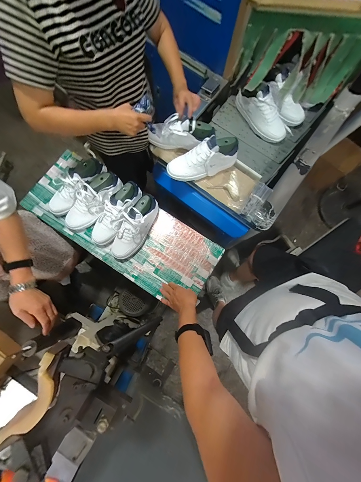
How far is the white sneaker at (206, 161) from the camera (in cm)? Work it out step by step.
Edge pixels: (169, 176), (238, 141)
Actual size parallel to the image plane ≈ 29.2 cm
Size in pixels = √((238 − 169)² + (176 − 141)²) = 77 px
Focal length ≈ 190 px
Distance from the camera = focal length × actual size / size in pixels = 190 × 29.2 / 77 = 72.1 cm
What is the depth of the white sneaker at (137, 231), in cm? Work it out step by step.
Edge pixels: (151, 195), (118, 260)
Actual size parallel to the image plane ≈ 27.8 cm
Size in pixels = √((151 − 118)² + (260 − 195)²) = 73 px
Distance from the camera = focal length × actual size / size in pixels = 190 × 27.8 / 73 = 72.4 cm
